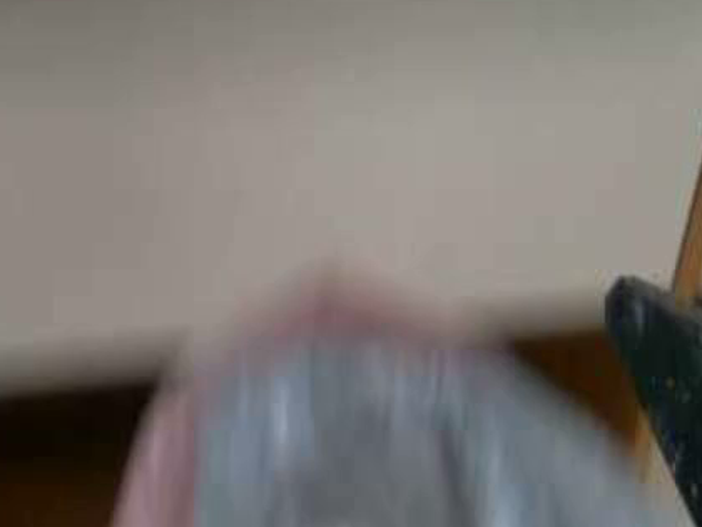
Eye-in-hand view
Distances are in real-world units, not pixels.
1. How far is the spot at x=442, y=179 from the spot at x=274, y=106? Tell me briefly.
Looks like 80 millimetres.
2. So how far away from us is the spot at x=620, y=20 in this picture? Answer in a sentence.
It's 344 millimetres away.
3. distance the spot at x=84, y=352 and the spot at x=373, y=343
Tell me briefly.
126 millimetres or so.
